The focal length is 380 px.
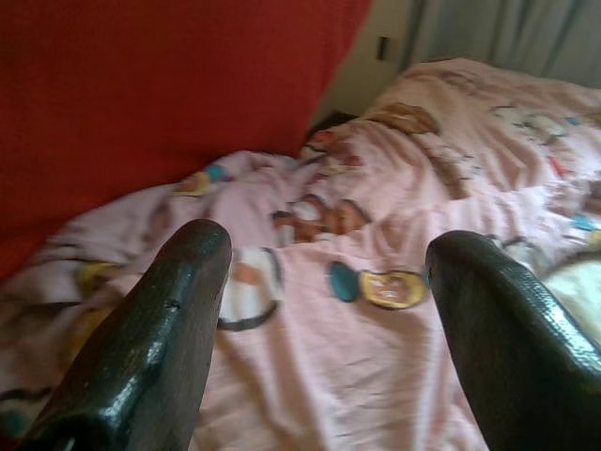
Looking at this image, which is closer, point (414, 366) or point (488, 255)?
point (488, 255)

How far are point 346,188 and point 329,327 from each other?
0.30m

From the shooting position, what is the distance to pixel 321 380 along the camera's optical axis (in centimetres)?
34.3

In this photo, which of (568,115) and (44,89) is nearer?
(44,89)

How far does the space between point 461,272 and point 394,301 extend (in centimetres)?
33.8

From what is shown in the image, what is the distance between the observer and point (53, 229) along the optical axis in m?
0.41

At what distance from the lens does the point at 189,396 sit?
0.07 m

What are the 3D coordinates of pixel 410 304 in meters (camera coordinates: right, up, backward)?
(0.115, -0.084, -0.400)

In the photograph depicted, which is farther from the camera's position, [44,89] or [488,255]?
[44,89]

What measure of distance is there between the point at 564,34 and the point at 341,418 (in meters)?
1.33

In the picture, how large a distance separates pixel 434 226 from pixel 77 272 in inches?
16.52

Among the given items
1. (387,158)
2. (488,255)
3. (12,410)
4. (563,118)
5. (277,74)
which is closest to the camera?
(488,255)

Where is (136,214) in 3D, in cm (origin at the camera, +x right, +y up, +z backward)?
(-20.3, 1.4, -46.0)

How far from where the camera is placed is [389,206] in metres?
0.59

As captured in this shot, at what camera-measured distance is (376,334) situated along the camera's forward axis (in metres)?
0.39

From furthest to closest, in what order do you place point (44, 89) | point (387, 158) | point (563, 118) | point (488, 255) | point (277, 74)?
1. point (563, 118)
2. point (387, 158)
3. point (277, 74)
4. point (44, 89)
5. point (488, 255)

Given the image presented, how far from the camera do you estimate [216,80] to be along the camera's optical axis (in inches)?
17.35

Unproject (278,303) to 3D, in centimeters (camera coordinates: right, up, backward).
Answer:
(-2.4, -7.7, -37.2)

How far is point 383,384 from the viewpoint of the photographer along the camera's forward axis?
1.181 feet

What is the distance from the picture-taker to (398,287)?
425mm

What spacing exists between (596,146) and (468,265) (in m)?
1.01

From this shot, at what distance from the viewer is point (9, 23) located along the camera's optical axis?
0.797 feet

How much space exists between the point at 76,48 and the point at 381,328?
368mm
